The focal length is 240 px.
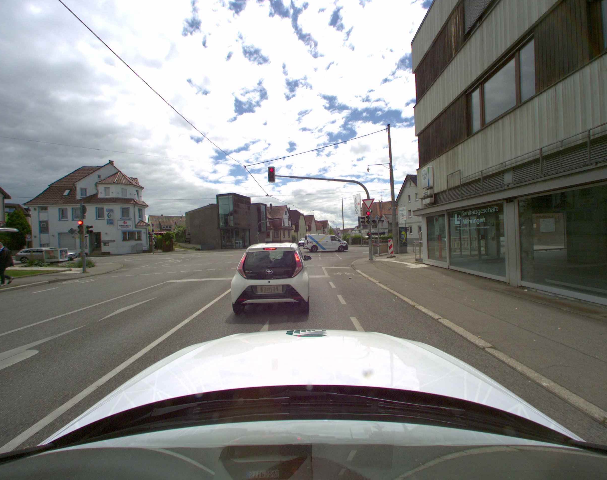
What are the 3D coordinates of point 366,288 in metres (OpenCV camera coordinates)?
(1.93, 1.47, 7.45)

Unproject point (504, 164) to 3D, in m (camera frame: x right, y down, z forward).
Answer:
(5.33, -1.97, 6.44)

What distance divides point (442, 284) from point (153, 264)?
20.2m

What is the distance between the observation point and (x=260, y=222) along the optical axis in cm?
4763

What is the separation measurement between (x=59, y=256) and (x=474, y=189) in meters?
25.6

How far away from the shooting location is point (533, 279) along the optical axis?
634cm

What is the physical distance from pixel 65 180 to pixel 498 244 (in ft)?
166

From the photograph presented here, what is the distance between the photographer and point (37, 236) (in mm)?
33593

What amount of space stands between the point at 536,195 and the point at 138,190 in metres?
45.3

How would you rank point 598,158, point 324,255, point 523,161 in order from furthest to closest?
point 324,255, point 523,161, point 598,158

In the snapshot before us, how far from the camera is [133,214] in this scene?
3605 cm

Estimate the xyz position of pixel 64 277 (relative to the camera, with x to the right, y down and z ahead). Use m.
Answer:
(-12.59, 1.92, 12.81)

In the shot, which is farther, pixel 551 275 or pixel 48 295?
pixel 48 295

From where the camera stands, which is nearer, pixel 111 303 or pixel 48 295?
pixel 111 303

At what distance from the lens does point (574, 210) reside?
898 cm

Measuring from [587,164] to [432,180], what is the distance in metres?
5.77

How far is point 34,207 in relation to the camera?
33.6 metres

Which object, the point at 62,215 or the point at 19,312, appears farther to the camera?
the point at 62,215

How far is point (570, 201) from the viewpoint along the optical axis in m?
9.07

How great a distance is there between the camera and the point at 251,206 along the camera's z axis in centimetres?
4907

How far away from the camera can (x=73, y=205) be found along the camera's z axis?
3366 centimetres

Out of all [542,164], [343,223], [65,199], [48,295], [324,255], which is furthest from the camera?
[343,223]

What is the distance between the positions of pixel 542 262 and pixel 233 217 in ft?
130
